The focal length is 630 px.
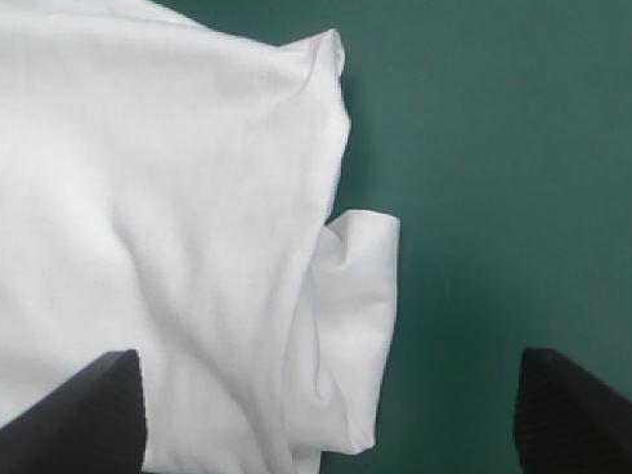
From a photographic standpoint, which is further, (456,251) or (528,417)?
(456,251)

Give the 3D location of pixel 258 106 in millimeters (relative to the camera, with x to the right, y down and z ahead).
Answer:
(-26, -58, 283)

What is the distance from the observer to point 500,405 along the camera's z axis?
25.6cm

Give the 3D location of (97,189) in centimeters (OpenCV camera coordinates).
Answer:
(-10.0, -2.2, 29.2)

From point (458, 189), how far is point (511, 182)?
0.021m

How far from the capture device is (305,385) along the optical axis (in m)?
0.265

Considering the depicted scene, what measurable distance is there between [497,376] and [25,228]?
21.9cm

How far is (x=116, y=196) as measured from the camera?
0.952 feet

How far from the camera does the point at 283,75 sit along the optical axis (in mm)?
280

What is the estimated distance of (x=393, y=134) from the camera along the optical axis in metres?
0.274

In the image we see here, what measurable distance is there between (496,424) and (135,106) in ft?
0.685

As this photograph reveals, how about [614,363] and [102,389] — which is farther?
[614,363]

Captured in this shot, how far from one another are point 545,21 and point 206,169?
0.520 feet

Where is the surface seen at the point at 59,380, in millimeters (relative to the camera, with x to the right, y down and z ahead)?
(-113, 64, 285)

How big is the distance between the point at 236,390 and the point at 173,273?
58mm

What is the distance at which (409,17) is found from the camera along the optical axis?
0.278 metres

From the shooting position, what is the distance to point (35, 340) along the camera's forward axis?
28.9cm

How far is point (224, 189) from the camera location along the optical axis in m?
0.283

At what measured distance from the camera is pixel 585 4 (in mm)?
266

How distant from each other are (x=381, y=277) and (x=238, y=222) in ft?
0.220
